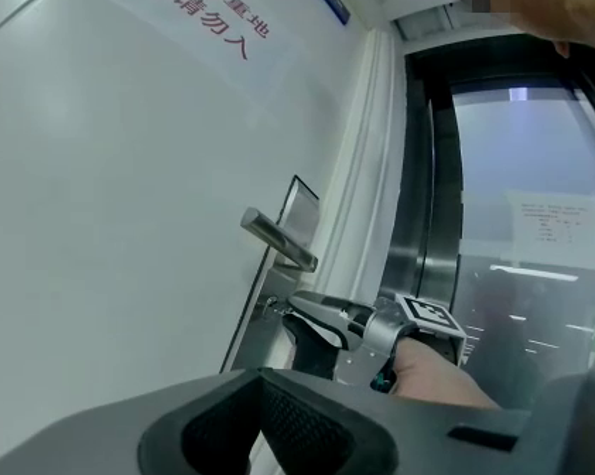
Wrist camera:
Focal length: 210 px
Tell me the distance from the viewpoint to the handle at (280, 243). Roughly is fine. 23 cm
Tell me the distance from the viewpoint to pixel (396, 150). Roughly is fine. 65 cm
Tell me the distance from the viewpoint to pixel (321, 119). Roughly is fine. 40 cm
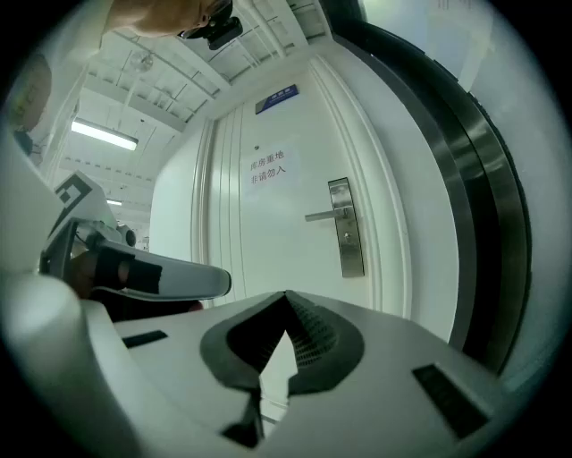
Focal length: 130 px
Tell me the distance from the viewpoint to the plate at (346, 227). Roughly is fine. 41 cm
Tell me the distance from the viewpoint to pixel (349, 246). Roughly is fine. 40 cm
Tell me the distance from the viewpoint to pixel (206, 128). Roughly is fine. 89 cm
